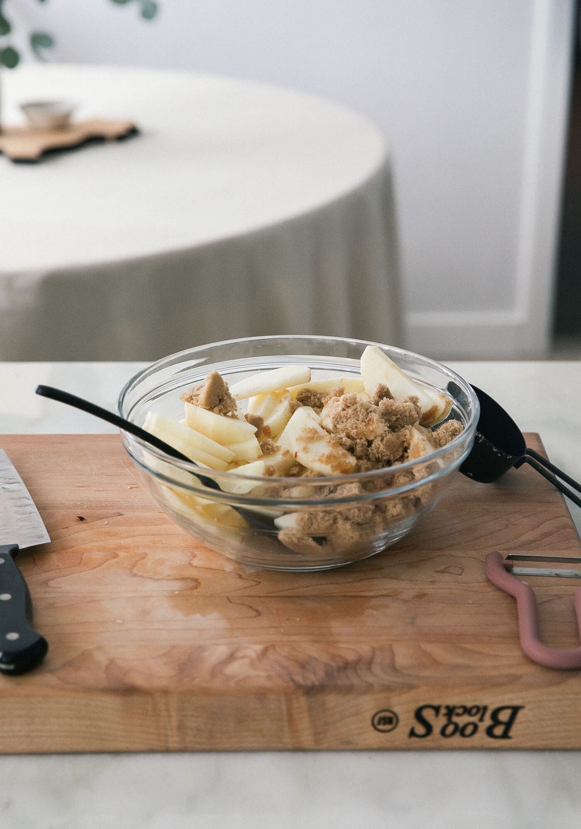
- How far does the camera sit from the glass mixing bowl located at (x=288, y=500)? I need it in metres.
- The camera is 0.870 m from the glass mixing bowl located at (x=288, y=500).
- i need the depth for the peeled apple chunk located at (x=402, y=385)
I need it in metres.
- Somewhere near 1.007 m.
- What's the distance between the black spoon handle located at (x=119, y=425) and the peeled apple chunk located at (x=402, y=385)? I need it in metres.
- Around 0.237 m, point to point.
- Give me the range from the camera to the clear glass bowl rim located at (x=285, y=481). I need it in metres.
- About 0.854 m.
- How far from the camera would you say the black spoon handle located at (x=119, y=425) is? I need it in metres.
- That's 0.899 m.
